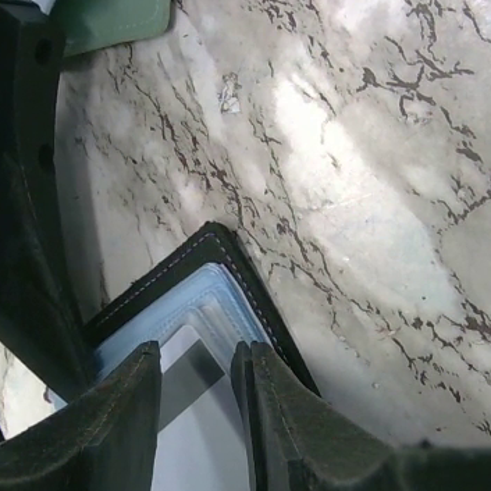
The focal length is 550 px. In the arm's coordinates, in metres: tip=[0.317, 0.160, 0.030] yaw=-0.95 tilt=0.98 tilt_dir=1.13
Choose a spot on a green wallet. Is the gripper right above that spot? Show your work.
Green wallet: at (114, 2)
Spot straight below the gripper: (220, 352)
Gap right in the image ≈ -0.043 m
Gap up in the image ≈ 0.110 m
Image right, in the arm's axes = (cos(yaw), sin(yaw)) = (cos(-0.95), sin(-0.95)) = (0.582, -0.813)
Image up, in the arm's axes = (-sin(yaw), cos(yaw)) = (0.813, 0.582)
Move = gap right × image right + gap up × image up = -0.043 × (0.582, -0.813) + 0.110 × (0.813, 0.582) = (0.064, 0.099) m
Goal = tip + move = (0.317, 0.160) + (0.064, 0.099) = (0.381, 0.259) m
Distance to move = √(0.064² + 0.099²) = 0.118 m
Lined up (within 0.02 m)? 0.118 ≥ 0.02, so no
